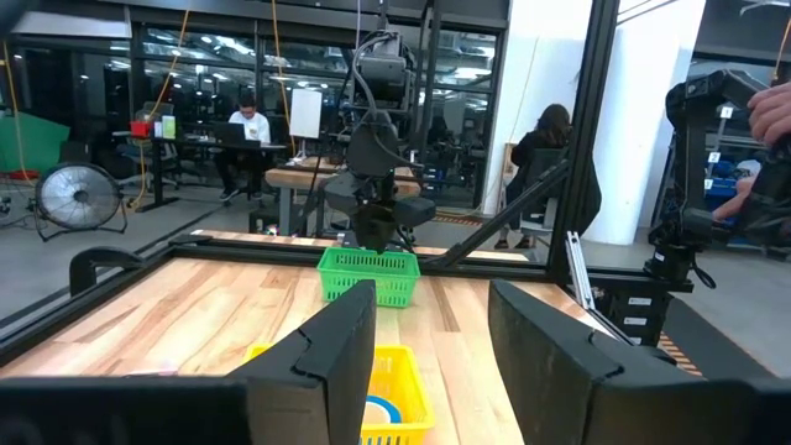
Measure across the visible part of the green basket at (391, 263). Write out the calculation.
Real size: about 14.4 cm
Opposite edges: (320, 272), (416, 281)
Size in pixels = sqrt((416 - 320)^2 + (281 - 272)^2) = 96 px
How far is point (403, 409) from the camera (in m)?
0.360
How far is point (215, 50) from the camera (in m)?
4.519
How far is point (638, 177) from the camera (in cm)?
375.5
